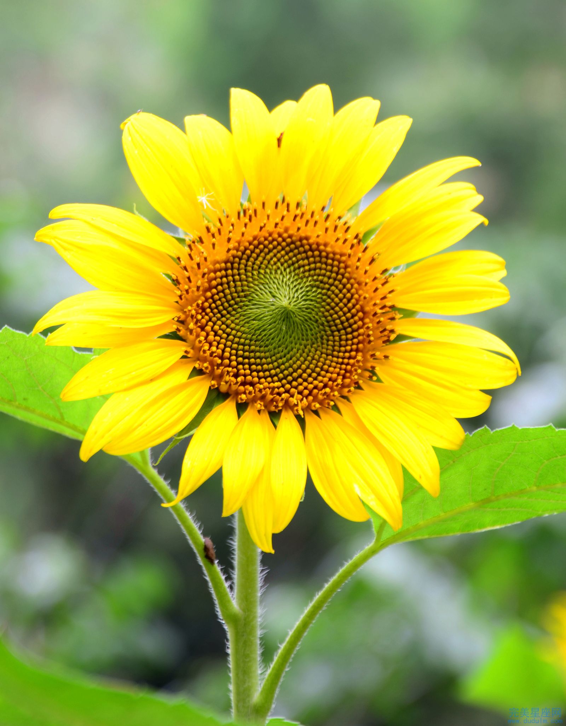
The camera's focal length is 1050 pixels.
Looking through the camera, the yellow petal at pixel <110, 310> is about 30.8cm away.
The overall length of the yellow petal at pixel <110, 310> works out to 4.2cm.
